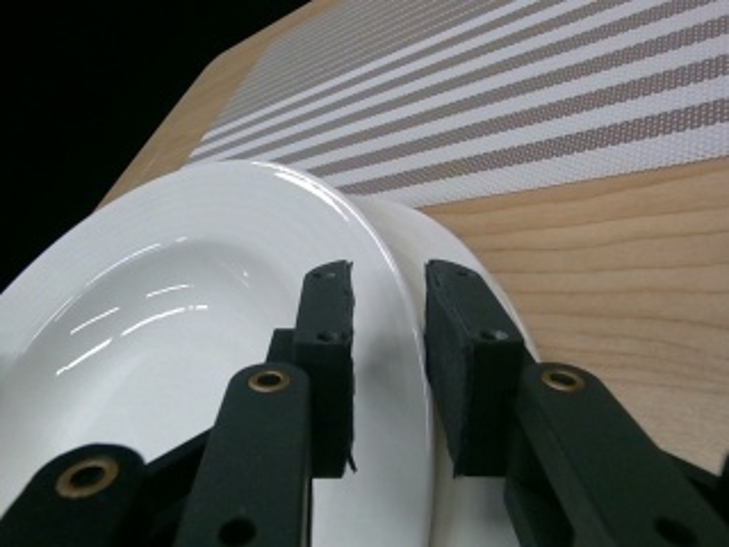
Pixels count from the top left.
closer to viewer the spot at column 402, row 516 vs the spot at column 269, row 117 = spot at column 402, row 516
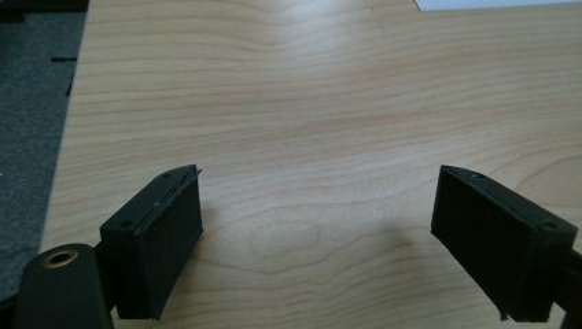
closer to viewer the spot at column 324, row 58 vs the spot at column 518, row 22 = spot at column 324, row 58
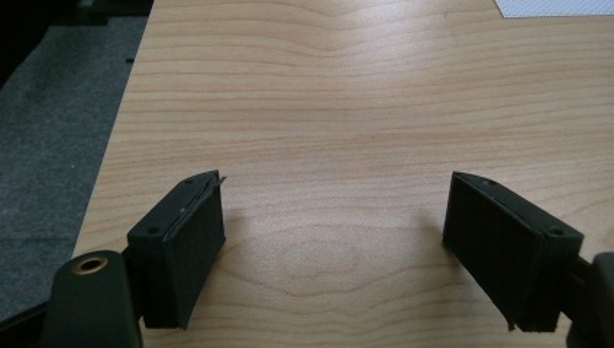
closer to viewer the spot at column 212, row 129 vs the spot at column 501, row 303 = spot at column 501, row 303
